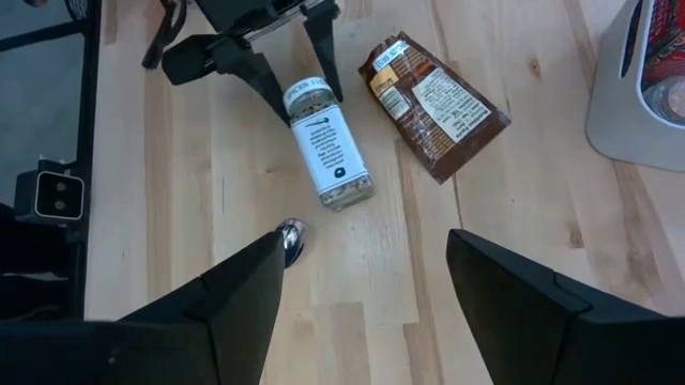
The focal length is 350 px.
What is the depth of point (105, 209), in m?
0.355
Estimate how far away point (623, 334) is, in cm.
4.9
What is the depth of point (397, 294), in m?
0.283
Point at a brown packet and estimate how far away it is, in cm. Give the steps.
Location: (447, 121)
Edges: (379, 46), (476, 153)
Size in the image = sqrt((476 - 379)^2 + (153 - 46)^2) = 144 px
True size ≈ 12.0 cm
Distance from the camera = focal length * true size / size in the image = 350 * 12.0 / 144 = 29.2 cm
